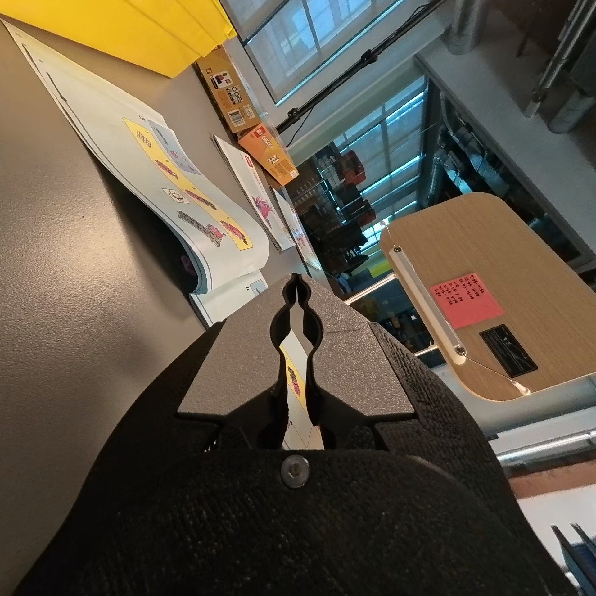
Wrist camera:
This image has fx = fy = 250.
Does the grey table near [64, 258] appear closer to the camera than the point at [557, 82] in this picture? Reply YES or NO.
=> YES.
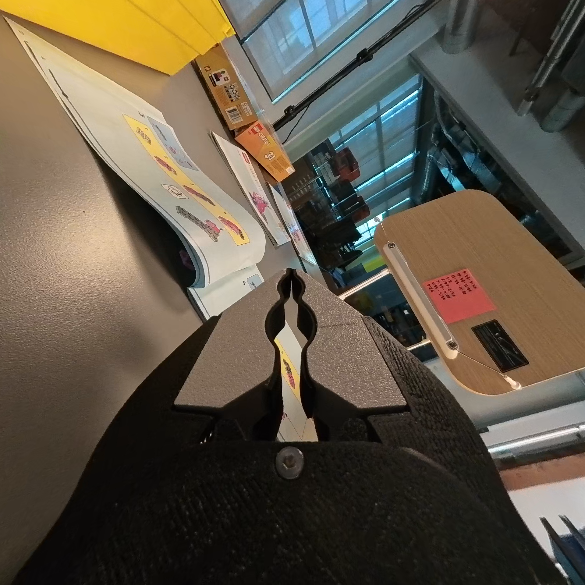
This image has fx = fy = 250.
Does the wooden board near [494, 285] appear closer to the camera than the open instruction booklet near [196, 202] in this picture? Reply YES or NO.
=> NO.
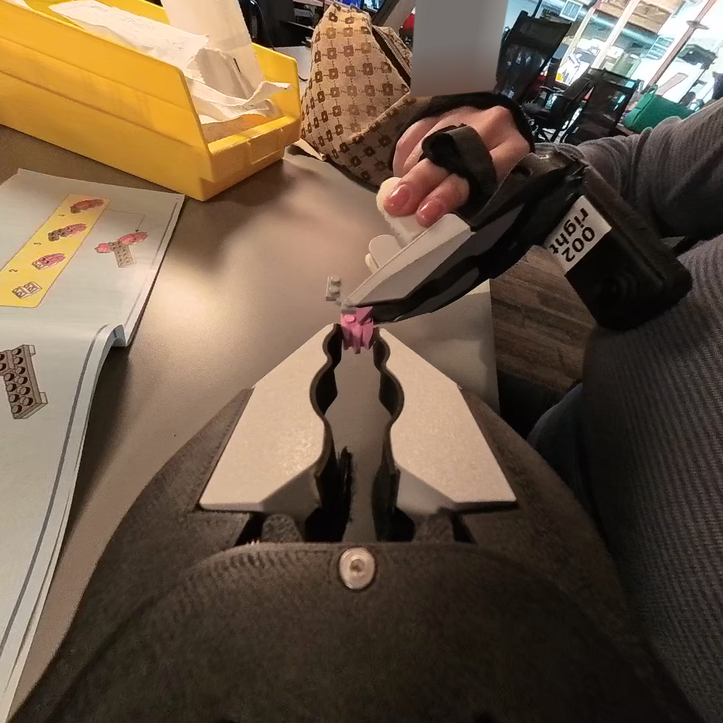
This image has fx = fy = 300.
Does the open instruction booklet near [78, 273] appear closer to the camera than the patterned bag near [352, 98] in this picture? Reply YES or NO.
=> YES.
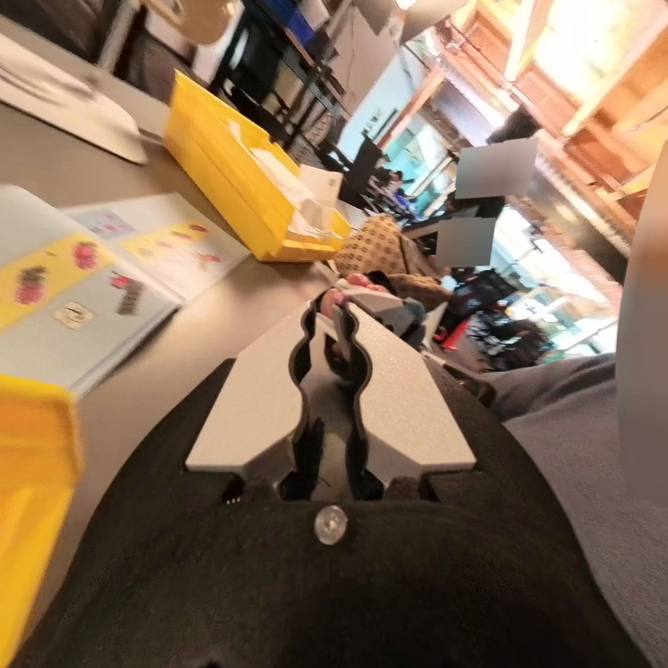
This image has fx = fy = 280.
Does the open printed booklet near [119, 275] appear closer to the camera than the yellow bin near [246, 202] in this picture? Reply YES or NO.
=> YES.
